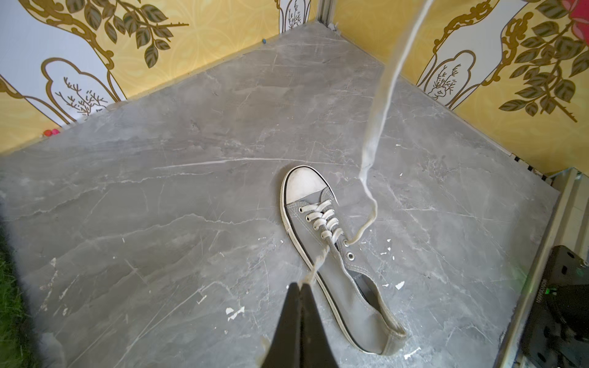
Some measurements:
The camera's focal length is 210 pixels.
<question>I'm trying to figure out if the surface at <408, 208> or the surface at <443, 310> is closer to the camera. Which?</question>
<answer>The closer one is the surface at <443, 310>.</answer>
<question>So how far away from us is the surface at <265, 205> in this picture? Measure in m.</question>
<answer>The depth is 0.344 meters.</answer>
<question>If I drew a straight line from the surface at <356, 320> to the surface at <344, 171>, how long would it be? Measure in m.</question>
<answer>About 0.223 meters, straight-line.</answer>
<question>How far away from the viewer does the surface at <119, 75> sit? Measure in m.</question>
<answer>That's 0.409 meters.</answer>
